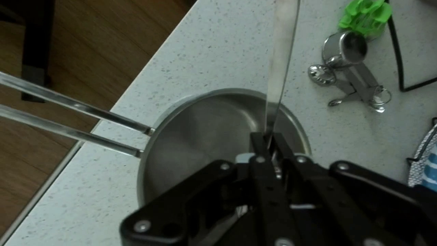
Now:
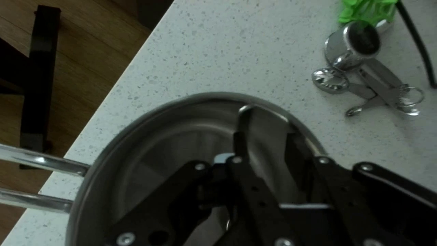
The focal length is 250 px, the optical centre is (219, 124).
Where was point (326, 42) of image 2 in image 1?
[325, 41]
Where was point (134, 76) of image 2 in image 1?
[168, 52]
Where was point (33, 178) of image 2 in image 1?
[32, 110]
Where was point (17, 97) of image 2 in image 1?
[15, 26]
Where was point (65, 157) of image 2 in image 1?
[112, 111]
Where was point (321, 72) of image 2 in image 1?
[315, 67]
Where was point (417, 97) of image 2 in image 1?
[386, 98]
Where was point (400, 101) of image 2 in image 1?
[373, 99]
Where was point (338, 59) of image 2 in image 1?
[332, 59]
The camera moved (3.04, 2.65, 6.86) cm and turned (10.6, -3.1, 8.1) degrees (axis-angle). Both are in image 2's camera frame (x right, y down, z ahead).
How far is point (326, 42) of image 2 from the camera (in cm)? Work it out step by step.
In image 1: (325, 41)
Lens distortion: small
Corrected for the turn = (325, 41) rotated by (-10.6, 3.1, -8.1) degrees = (326, 74)
Parallax in y = 74 - 42 = 32 px
Pixels from centre = 74 - 124 = -50 px
Depth = (focal length * move down - pixels from centre * move ahead) / parallax = (250 * 2.65 - (-50) * 6.86) / 32 = (662.5 - (-343)) / 32 = 1005.5 / 32 = 31.4 cm
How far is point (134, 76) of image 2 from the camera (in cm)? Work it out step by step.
In image 1: (168, 52)
Lens distortion: small
Corrected for the turn = (168, 52) rotated by (-10.6, 3.1, -8.1) degrees = (177, 107)
Parallax in x = 177 - 134 = 43 px
Pixels from centre = 177 - 219 = -42 px
Depth = (focal length * move right - pixels from centre * move ahead) / parallax = (250 * 3.04 - (-42) * 6.86) / 43 = (760 - (-288.12)) / 43 = 1048.12 / 43 = 24.4 cm
